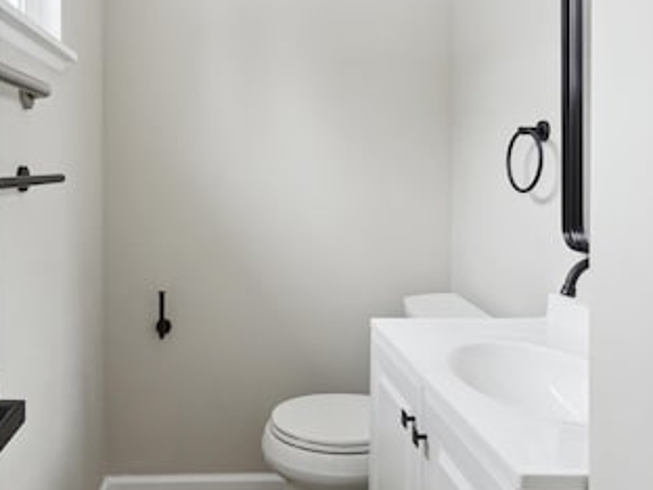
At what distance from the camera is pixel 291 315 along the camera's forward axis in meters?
2.64

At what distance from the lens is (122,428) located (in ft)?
8.52

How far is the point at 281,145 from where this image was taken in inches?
101

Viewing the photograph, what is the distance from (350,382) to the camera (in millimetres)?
2703

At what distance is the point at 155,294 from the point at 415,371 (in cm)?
143

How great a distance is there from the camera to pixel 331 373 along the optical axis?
269cm

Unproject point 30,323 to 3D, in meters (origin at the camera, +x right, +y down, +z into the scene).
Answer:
(-0.70, 0.18, 1.55)

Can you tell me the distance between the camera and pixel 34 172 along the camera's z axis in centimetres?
157

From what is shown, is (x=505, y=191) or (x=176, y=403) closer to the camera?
(x=505, y=191)

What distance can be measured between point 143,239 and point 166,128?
0.43 meters

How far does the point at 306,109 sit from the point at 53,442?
1.45m

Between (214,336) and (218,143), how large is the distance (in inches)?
28.9

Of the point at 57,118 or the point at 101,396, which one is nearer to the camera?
the point at 57,118

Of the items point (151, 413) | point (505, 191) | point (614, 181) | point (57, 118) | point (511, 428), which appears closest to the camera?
point (614, 181)

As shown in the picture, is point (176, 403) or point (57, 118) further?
point (176, 403)

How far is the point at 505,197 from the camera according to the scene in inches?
86.1

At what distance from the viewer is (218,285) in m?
2.59

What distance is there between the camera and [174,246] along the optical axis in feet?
8.38

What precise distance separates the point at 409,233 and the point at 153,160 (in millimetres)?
1005

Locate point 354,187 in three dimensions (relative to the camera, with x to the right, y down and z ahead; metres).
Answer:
(0.10, -0.22, 2.62)

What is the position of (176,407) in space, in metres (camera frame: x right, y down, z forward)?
(-0.58, 0.62, 2.62)

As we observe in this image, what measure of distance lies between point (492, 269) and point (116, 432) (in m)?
1.51

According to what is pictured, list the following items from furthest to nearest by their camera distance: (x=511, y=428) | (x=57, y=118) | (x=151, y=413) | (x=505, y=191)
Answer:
(x=151, y=413), (x=505, y=191), (x=57, y=118), (x=511, y=428)
